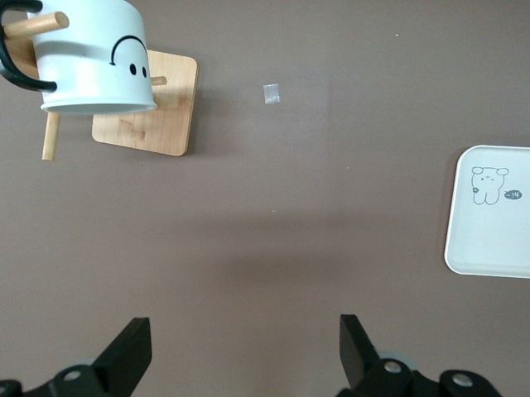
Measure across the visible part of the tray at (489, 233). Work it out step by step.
Actual size: about 22.0 cm
Opposite edges: (487, 145), (487, 275)
Size in the image = 275 - 145 = 130 px
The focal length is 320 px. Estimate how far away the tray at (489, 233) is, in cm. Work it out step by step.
Distance from the camera = focal length * actual size / size in the image = 320 * 22.0 / 130 = 54.2 cm
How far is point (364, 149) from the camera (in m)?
0.53
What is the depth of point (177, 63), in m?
0.51
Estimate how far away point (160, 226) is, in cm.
56.3
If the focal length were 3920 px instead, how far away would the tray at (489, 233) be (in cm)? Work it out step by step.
Distance from the camera = focal length * actual size / size in the image = 3920 * 22.0 / 130 = 663.4 cm
